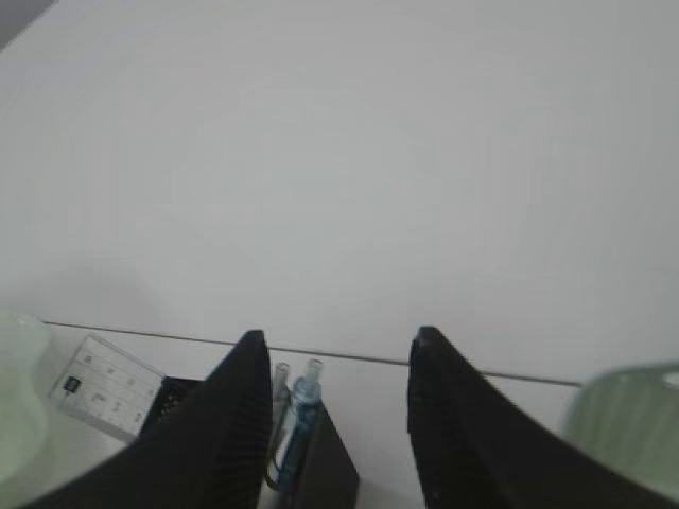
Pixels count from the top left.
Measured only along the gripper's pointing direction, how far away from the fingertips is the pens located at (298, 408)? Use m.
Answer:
The pens located at (298, 408): 0.056 m.
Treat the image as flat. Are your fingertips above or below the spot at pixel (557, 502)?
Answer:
In the image, the fingertips are above the spot at pixel (557, 502).
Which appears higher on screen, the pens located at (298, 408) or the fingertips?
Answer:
The fingertips are higher in the picture.
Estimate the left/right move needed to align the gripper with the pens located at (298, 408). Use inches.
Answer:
Looks like 0.5 in to the left.
